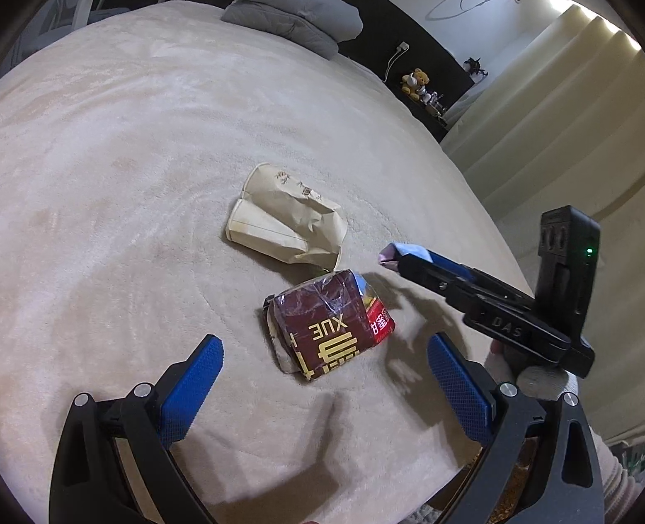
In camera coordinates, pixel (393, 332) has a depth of 21.2 cm.
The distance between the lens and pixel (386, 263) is 20.5 cm.
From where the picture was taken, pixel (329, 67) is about 79.4 cm away.
